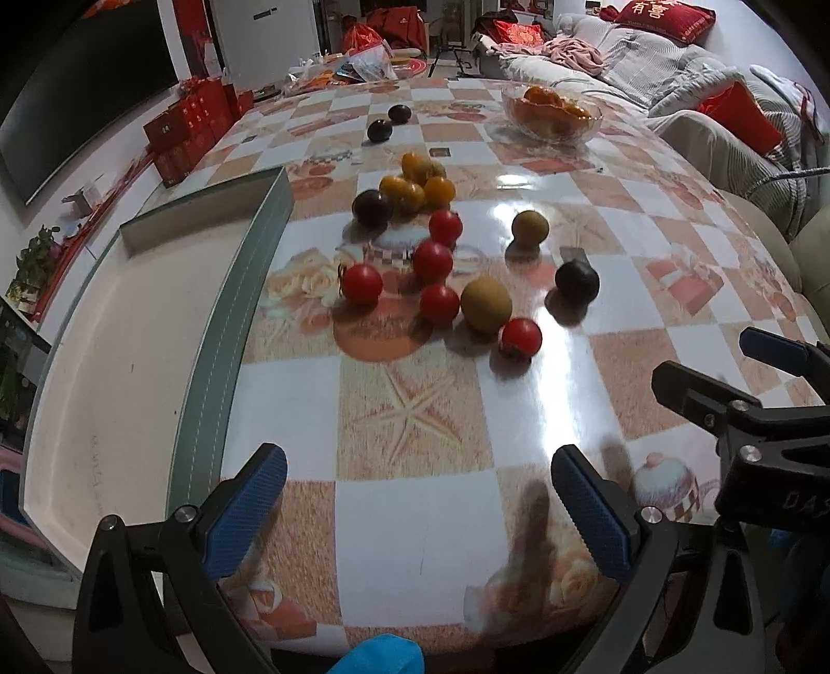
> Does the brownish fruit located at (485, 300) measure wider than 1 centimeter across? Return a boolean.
true
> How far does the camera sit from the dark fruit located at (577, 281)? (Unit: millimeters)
Approximately 156 millimeters.
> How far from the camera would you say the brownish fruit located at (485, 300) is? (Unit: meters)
Close to 0.147 meters.
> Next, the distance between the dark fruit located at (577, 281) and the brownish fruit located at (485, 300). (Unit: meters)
About 0.058 meters, straight-line.
